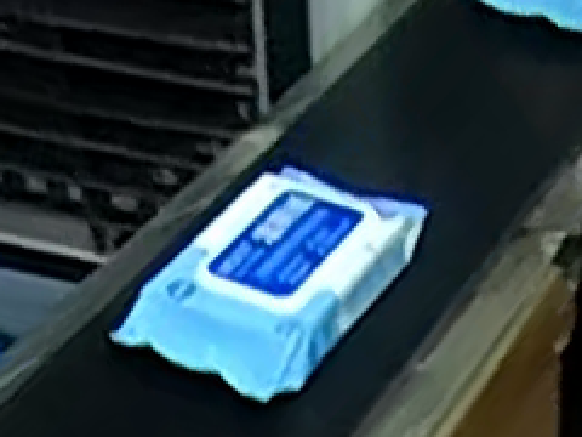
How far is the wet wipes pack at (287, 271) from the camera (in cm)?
87.4
